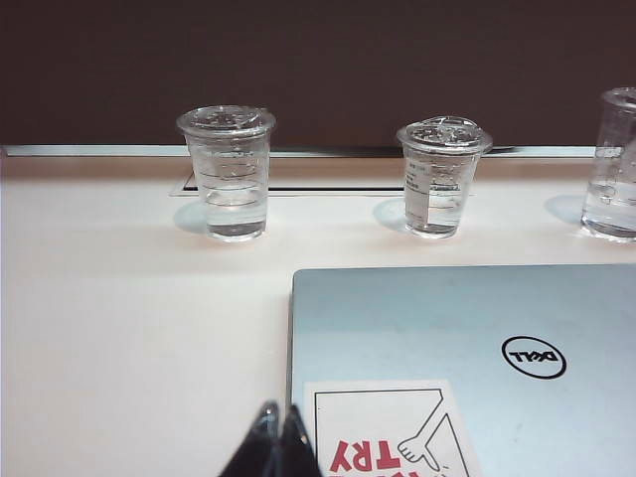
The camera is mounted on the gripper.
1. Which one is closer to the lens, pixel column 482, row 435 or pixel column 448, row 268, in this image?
pixel column 482, row 435
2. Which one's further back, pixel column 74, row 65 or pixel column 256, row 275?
pixel column 74, row 65
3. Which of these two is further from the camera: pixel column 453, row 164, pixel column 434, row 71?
pixel column 434, row 71
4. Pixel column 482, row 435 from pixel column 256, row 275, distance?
24 centimetres
